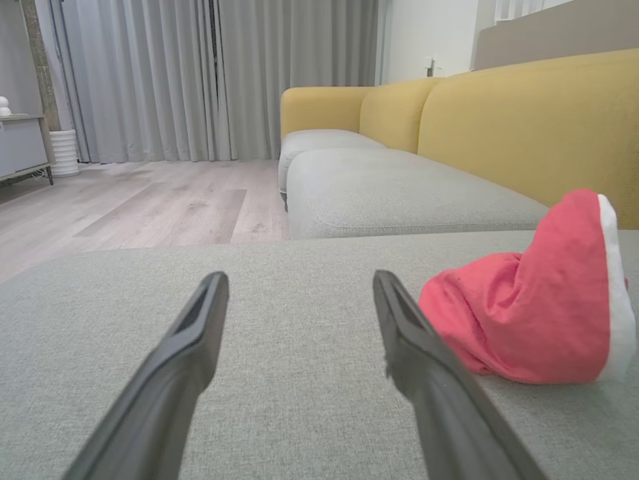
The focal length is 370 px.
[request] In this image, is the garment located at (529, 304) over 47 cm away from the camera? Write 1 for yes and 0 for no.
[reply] 0
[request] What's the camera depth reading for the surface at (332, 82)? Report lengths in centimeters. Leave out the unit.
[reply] 369.5
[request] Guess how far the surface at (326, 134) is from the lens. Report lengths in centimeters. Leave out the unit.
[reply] 229.3
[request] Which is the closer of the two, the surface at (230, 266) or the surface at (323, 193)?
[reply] surface at (230, 266)
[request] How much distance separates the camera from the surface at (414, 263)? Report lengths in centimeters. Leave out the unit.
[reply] 41.9
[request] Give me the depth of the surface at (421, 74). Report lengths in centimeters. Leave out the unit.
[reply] 252.0
